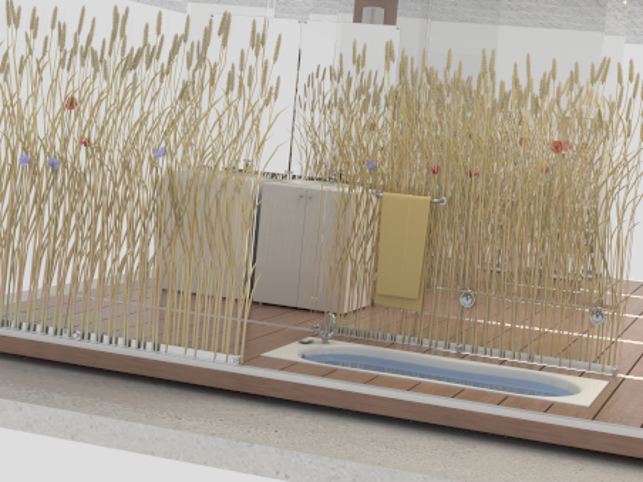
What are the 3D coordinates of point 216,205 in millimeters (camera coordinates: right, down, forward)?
(-513, -177, 6246)

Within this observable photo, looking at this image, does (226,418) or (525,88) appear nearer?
(226,418)

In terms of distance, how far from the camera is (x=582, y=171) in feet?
22.4

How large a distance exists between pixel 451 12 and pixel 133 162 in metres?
2.01

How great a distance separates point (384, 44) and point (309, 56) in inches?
61.2

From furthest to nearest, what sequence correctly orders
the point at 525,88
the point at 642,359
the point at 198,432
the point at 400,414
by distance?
1. the point at 642,359
2. the point at 525,88
3. the point at 400,414
4. the point at 198,432

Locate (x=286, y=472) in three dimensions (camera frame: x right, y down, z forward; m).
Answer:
(-0.14, 0.98, 5.46)

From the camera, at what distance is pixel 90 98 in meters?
6.46

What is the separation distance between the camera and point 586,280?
687cm

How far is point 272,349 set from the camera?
22.3 feet

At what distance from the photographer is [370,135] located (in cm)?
726

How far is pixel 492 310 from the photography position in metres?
7.07

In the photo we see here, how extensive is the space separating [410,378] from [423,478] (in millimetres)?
1097

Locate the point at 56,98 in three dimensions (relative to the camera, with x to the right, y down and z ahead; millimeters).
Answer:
(-1363, -734, 6534)

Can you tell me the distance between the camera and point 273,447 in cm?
548

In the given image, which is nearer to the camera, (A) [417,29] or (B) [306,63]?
(A) [417,29]

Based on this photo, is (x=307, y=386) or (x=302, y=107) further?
(x=302, y=107)

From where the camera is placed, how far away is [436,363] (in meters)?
6.91

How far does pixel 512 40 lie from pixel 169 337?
8.13 ft

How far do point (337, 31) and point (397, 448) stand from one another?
8.91 ft

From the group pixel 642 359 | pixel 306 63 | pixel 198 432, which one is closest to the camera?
pixel 198 432

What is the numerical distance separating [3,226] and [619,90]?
335 cm

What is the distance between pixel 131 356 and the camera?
255 inches
